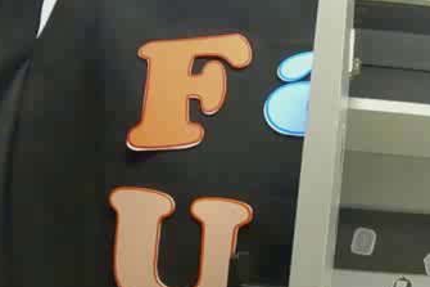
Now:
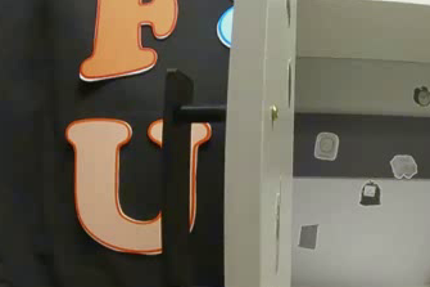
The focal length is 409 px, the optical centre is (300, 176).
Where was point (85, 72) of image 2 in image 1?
[132, 140]
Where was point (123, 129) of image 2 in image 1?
[166, 202]
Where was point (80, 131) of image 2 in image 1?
[123, 199]
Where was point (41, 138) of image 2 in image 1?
[85, 200]
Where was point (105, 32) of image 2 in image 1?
[154, 101]
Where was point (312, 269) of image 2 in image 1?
out of view
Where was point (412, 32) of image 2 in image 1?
out of view
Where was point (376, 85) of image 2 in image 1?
[417, 181]
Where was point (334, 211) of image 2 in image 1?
out of view
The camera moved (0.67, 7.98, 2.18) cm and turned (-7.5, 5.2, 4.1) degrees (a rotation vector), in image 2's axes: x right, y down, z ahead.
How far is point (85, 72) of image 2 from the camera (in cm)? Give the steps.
Match in image 1: (132, 140)
Lens distortion: too large to triangulate
Depth ≈ 73.4 cm
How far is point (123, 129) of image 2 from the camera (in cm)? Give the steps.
Match in image 1: (166, 202)
Lens distortion: too large to triangulate
Depth ≈ 74.7 cm
